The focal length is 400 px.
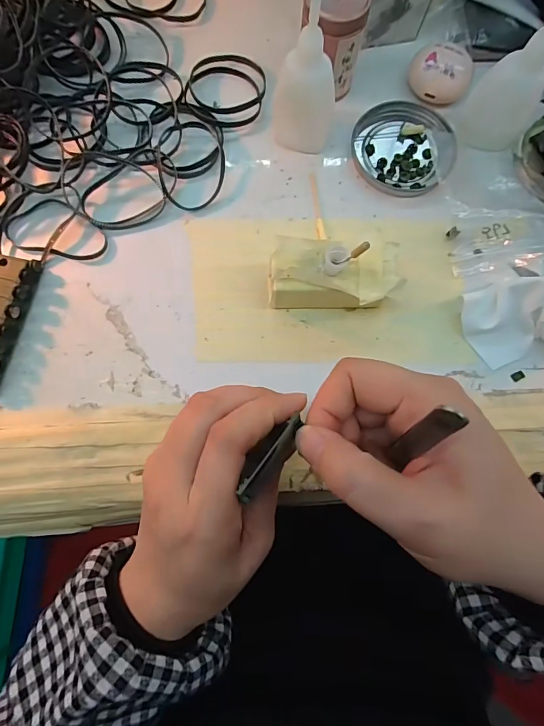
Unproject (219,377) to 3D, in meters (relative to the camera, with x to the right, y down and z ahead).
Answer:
(-0.035, 0.010, 0.274)

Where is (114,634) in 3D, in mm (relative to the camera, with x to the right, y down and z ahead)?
(-75, 129, 192)

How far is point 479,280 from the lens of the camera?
11.52 inches

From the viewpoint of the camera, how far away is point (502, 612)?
0.20 metres

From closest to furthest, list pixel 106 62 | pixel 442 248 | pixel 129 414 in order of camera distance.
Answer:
1. pixel 129 414
2. pixel 442 248
3. pixel 106 62

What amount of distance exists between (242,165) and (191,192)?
4.6 centimetres

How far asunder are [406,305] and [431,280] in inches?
1.09

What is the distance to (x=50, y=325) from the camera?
0.28 m

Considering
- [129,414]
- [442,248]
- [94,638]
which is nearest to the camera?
[94,638]

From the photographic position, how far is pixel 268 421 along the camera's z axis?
17.7 cm

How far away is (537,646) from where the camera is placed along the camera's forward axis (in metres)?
0.17

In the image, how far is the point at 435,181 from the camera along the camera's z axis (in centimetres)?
30.7

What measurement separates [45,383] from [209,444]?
0.531 feet

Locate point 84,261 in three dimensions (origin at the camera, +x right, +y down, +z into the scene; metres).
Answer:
(-0.135, -0.073, 0.291)

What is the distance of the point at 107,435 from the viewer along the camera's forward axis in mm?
262

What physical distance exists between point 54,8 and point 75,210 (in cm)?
16.3

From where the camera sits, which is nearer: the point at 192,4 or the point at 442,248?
the point at 442,248

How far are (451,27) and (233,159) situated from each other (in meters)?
0.22

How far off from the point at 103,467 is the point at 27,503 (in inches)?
1.95

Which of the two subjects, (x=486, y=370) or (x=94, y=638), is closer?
(x=94, y=638)

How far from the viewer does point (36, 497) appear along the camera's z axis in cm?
25.1

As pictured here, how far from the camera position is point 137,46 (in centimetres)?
33.6

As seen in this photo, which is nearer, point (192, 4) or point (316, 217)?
point (316, 217)
